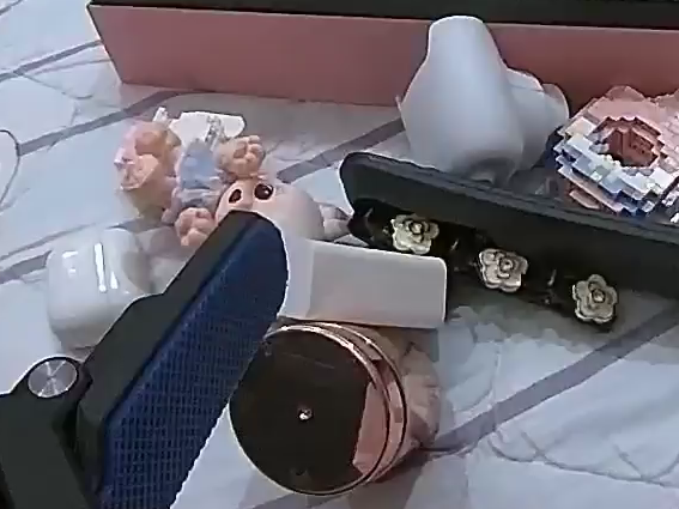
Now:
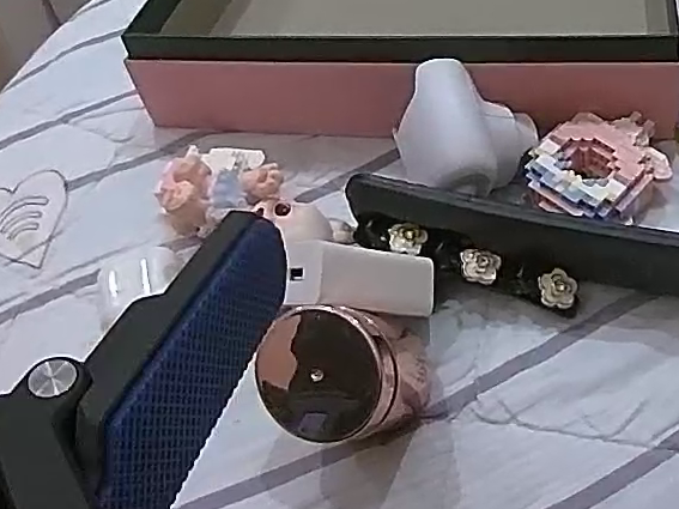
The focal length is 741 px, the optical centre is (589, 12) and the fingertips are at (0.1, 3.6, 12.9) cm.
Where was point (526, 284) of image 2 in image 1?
[556, 293]
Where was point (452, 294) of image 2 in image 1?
[465, 299]
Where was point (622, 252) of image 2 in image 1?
[671, 258]
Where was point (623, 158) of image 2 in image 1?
[670, 143]
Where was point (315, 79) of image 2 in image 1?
[308, 35]
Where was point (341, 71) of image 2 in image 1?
[339, 26]
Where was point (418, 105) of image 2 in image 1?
[430, 71]
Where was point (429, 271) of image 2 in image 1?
[440, 275]
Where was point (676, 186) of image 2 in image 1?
out of view
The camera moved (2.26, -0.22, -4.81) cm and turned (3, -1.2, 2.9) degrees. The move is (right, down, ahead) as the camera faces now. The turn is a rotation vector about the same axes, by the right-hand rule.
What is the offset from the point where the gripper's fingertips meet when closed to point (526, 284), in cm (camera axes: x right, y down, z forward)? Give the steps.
In image 1: (556, 293)
Lens distortion: large, but it has little effect on this depth
Corrected for the turn = (556, 293) rotated by (-3, 1.2, -2.9) degrees = (587, 339)
Parallax in x = 587 - 526 = 61 px
Pixels from centre = 587 - 589 = -2 px
Depth = (focal length * move right - pixels from centre * move ahead) / parallax = (741 * 2.26 - (-2) * (-4.81)) / 61 = (1674.66 - 9.62) / 61 = 1665.04 / 61 = 27.3 cm
Right of the camera ~ -2.4 cm
Down from the camera ~ 10.5 cm
Offset = (right, down, depth) - fingertips = (-2.4, 10.5, 27.3) - (0.1, 3.6, 12.9) = (-2.5, 6.9, 14.4) cm
Between the fingers? no
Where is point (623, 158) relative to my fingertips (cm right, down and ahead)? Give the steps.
In image 1: (670, 143)
Lens distortion: small
Corrected for the turn = (670, 143) rotated by (-3, 1.2, -2.9) degrees = (694, 179)
Parallax in x = 694 - 623 = 71 px
Pixels from centre = 694 - 589 = 105 px
Depth = (focal length * move right - pixels from centre * move ahead) / parallax = (741 * 2.26 - 105 * (-4.81)) / 71 = (1674.66 - (-505.05)) / 71 = 2179.71 / 71 = 30.7 cm
Right of the camera ~ 1.4 cm
Down from the camera ~ 6.2 cm
Offset = (right, down, depth) - fingertips = (1.4, 6.2, 30.7) - (0.1, 3.6, 12.9) = (1.3, 2.6, 17.8) cm
Between the fingers? no
